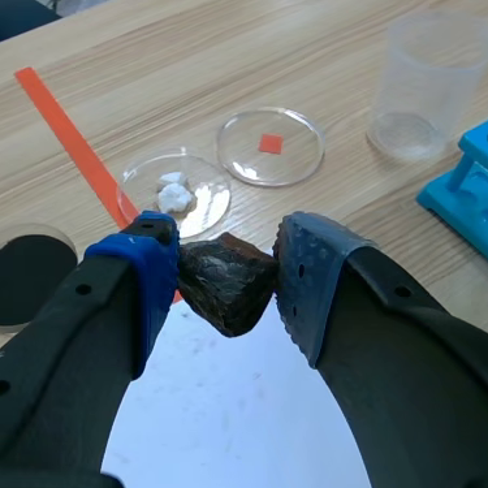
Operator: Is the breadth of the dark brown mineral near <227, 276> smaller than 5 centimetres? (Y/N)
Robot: Y
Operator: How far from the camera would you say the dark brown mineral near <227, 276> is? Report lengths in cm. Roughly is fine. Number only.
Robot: 14
